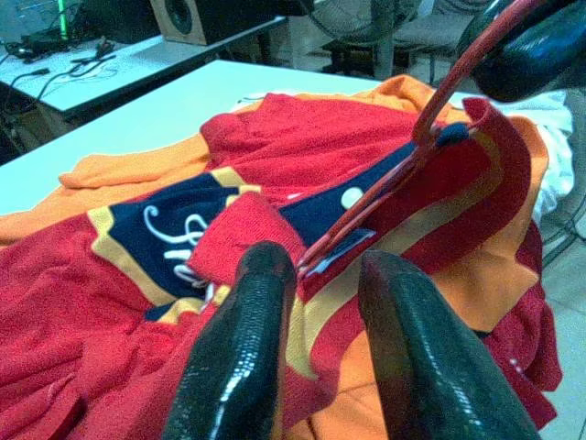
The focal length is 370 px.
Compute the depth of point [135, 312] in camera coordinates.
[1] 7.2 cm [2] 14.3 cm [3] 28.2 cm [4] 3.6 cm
[3] 28.2 cm
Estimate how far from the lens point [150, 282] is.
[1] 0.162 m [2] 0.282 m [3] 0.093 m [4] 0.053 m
[2] 0.282 m
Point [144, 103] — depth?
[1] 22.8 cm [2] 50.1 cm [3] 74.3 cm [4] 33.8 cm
[3] 74.3 cm
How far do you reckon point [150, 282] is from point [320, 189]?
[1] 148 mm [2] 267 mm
[1] 148 mm
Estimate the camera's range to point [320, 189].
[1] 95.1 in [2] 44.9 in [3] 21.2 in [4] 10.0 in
[4] 10.0 in
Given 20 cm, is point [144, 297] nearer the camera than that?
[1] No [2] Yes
[1] No
